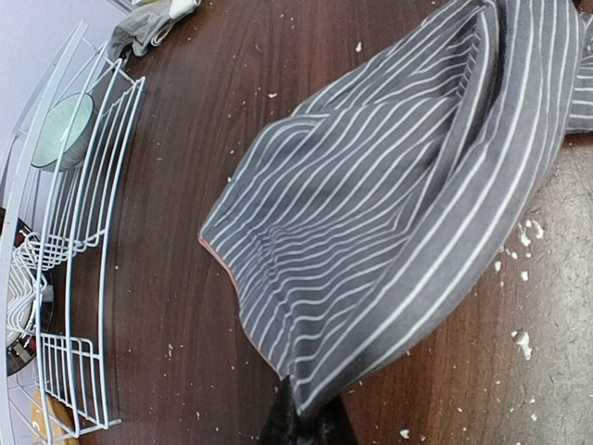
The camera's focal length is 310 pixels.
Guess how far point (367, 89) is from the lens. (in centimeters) 15.5cm
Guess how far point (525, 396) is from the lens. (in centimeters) 9.7cm
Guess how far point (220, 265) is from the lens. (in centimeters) 19.1cm
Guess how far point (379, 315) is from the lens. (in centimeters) 8.3cm
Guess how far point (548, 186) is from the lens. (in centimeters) 11.2cm
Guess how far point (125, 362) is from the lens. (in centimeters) 22.2cm
